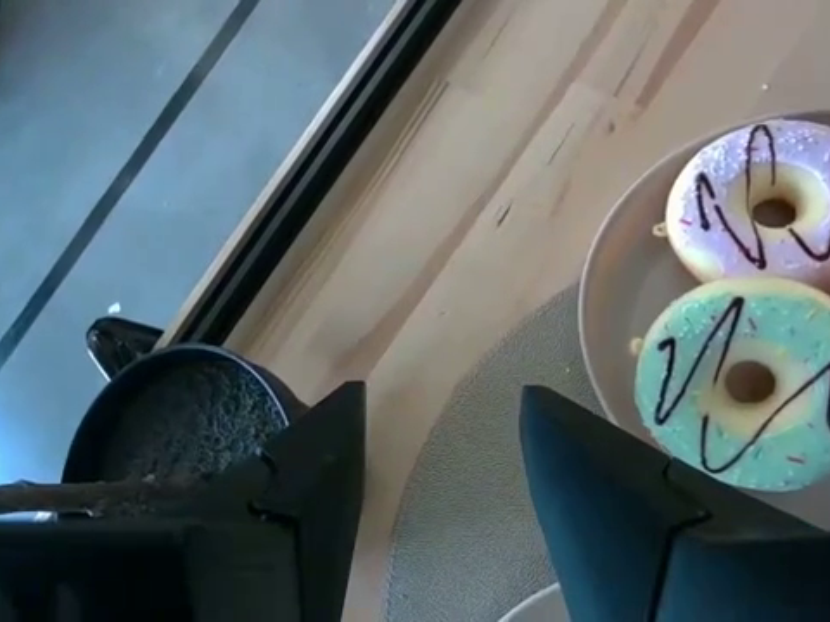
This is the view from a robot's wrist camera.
To get the mini green donut near (763, 380) centred in the shot as soon as possible, should the camera turn left or right? Answer: right
In the camera's view, which way, left or right, should the mini green donut near (763, 380) be pushed to move it away from the gripper? Answer: right
Were the photo printed and hung upside down on a wall, which of the mini green donut near (763, 380) or the pink-iced donut near (773, 187) would be seen nearer the ceiling? Answer: the mini green donut
Taking image rows numbered from the top, is the row of the pink-iced donut near (773, 187) minus the row of the mini green donut near (763, 380) positive or negative? Answer: negative
